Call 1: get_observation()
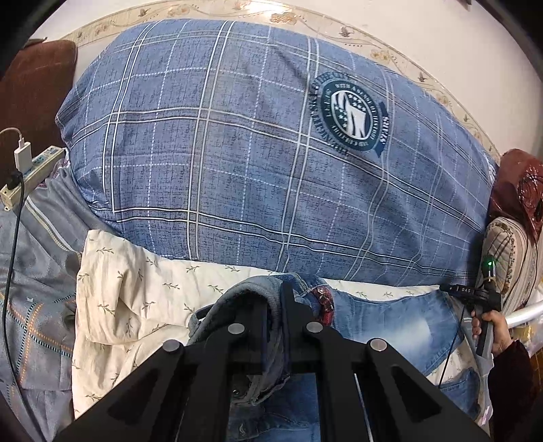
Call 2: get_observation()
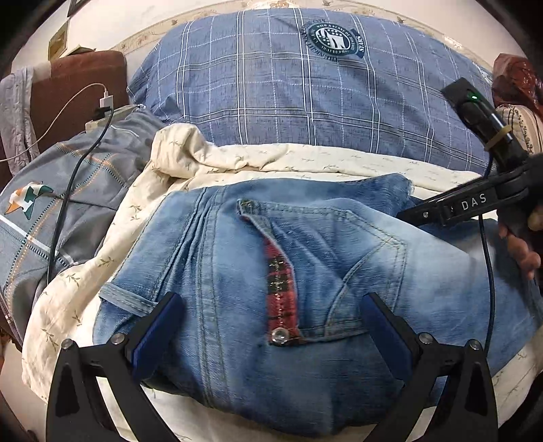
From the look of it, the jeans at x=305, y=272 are 13.4 centimetres from the camera.
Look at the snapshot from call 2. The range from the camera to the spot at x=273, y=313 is 11.6 centimetres.
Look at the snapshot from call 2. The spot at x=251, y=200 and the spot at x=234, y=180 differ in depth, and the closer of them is the spot at x=251, y=200.
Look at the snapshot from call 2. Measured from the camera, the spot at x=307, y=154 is 39.2 centimetres away.
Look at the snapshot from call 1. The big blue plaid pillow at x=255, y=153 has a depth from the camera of 28.6 centimetres.
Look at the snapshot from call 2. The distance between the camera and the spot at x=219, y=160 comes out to 35.6 centimetres.
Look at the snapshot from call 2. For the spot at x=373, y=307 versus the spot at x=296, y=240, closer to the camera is the spot at x=373, y=307.
